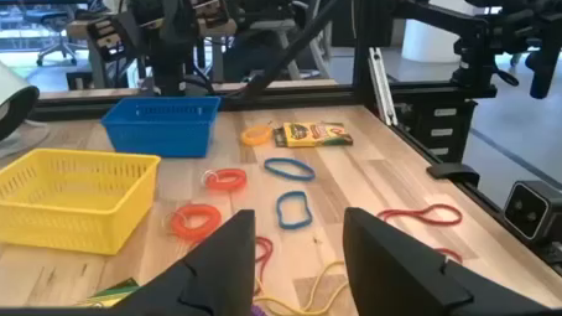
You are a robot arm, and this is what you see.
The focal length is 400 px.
Given the point at <175, 193> and the point at <219, 255>, the farther one from the lens is the point at <175, 193>.
The distance between the lens and the point at <129, 202> is 36.2cm.
The estimated depth of the point at <399, 188> from the camera is 49.0cm.
The estimated distance from the point at <129, 202> to the point at <86, 107> is 42.6cm.
Between the point at <175, 193> and the point at <42, 140>, the distance is 28.6cm.
